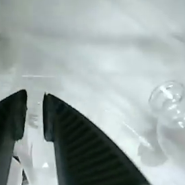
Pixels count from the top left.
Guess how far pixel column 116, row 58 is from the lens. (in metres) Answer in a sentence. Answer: Along the camera's viewing axis, pixel column 116, row 58 is 0.161 metres out.
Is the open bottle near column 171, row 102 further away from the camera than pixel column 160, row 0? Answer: Yes
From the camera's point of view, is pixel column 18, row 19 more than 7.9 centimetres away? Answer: Yes
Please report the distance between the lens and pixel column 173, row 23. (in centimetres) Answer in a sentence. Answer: The range from the camera to pixel column 173, row 23 is 14.7 centimetres.
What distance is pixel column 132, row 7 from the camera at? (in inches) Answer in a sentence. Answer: The range from the camera to pixel column 132, row 7 is 5.6 inches.
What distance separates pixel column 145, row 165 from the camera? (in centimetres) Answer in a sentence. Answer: Pixel column 145, row 165 sits 21.6 centimetres from the camera.
